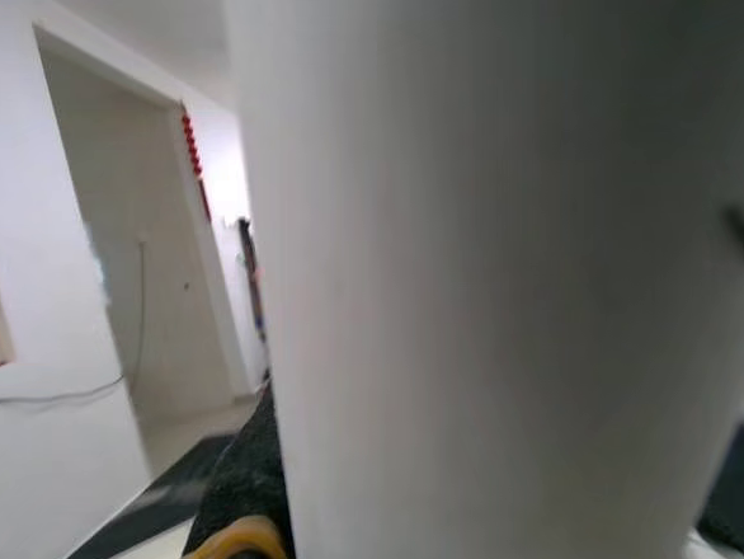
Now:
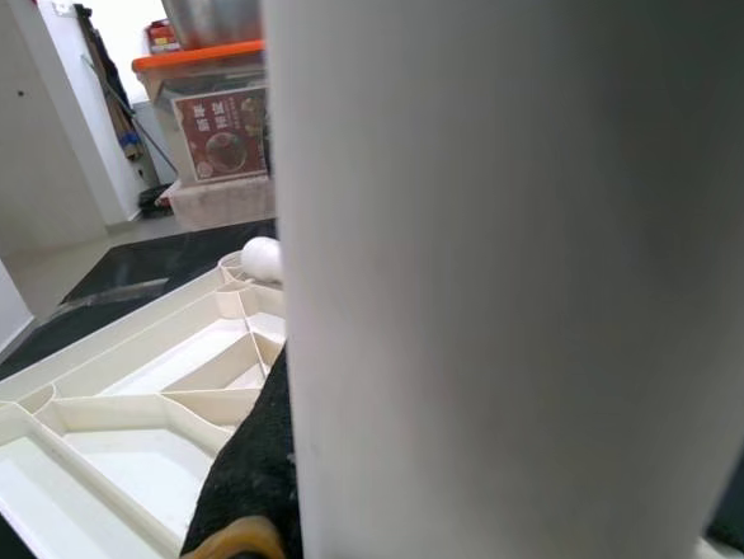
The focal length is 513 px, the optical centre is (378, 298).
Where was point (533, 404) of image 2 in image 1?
out of view
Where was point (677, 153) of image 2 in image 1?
out of view
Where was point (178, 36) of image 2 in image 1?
hidden
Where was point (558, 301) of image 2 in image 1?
out of view
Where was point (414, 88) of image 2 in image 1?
out of view
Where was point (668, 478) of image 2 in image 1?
out of view
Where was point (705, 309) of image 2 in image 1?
out of view
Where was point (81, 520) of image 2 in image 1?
out of view
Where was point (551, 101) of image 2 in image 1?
out of view
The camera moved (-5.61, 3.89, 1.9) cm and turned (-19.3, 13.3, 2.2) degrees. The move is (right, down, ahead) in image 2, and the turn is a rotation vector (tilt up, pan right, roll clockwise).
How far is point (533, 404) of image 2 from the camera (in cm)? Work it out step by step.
Match in image 1: out of view, so can't triangulate
Depth by eye ≈ 5.2 cm
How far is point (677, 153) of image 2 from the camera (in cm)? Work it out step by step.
Match in image 1: out of view, so can't triangulate
Depth by eye ≈ 4.3 cm
